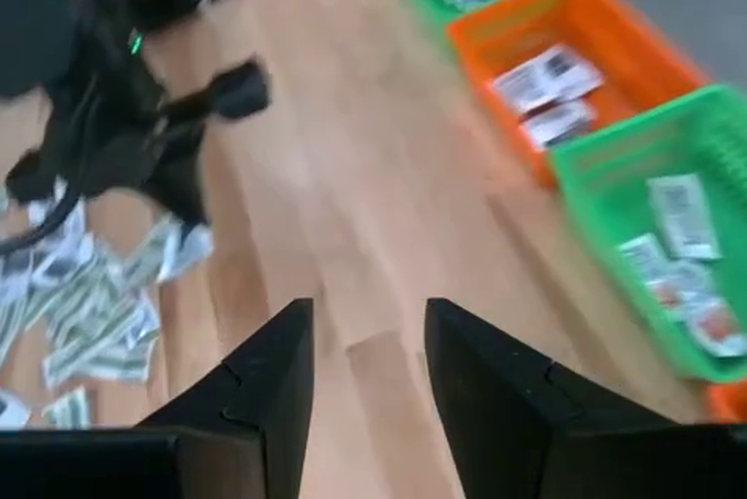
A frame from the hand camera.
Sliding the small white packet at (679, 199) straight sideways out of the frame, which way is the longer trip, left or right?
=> left
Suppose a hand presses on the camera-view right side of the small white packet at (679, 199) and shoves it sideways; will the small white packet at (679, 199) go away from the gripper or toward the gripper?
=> toward the gripper
